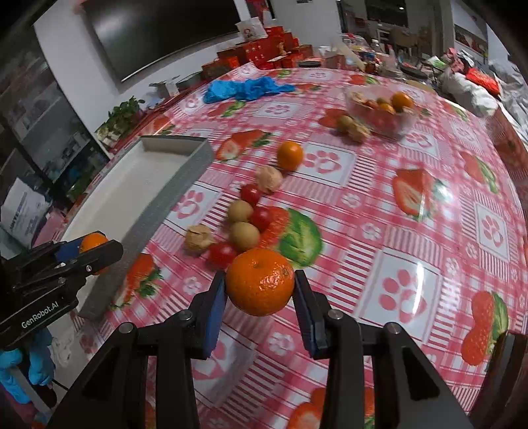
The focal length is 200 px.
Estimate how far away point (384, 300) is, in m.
0.13
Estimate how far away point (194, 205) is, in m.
0.24
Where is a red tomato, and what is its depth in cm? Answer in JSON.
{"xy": [250, 192], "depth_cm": 20.4}
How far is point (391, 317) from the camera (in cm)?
12.4
